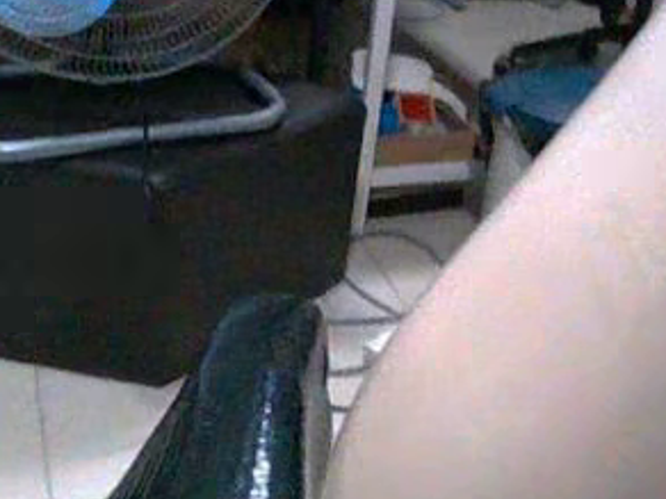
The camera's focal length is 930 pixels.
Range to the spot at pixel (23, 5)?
0.914 m or so.
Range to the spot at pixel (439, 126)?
1.451 m or so.
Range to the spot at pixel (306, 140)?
1.099 m or so.
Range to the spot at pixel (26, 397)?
1.049 m or so.
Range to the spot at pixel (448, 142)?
1.435 m or so.
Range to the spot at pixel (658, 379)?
0.068 m or so.
